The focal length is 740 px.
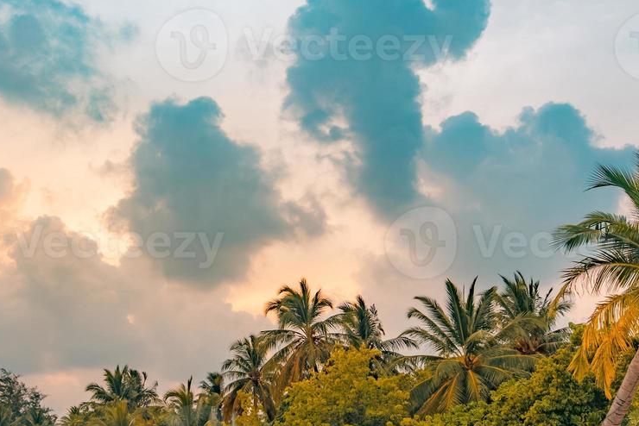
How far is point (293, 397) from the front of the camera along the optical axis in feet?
98.6

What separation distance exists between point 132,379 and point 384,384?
126ft

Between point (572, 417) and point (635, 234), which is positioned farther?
point (572, 417)

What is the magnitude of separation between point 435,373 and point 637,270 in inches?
771

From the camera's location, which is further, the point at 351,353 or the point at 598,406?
the point at 351,353

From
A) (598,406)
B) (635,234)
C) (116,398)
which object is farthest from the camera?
(116,398)

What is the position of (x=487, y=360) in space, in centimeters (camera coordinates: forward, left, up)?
(3386, -750, -670)

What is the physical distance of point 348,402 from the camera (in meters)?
28.6

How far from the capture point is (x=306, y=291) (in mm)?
38617

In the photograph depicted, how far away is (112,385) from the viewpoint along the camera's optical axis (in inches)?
2314

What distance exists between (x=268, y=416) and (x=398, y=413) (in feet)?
39.4

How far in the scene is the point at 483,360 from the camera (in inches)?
1334

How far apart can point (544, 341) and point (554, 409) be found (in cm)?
1543

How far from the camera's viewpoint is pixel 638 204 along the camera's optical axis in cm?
1537

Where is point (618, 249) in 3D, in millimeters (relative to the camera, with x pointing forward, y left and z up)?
(15498, -5951, -782)

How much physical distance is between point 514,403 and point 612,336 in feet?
23.6

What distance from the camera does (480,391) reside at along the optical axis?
1282 inches

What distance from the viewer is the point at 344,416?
28.7 meters

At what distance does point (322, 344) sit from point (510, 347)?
894cm

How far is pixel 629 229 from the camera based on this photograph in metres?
15.2

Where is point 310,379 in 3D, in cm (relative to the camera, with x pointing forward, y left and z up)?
(3018, 40, -690)

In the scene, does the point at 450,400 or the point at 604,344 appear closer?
the point at 604,344

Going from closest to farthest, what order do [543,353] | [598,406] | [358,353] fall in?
[598,406] < [358,353] < [543,353]
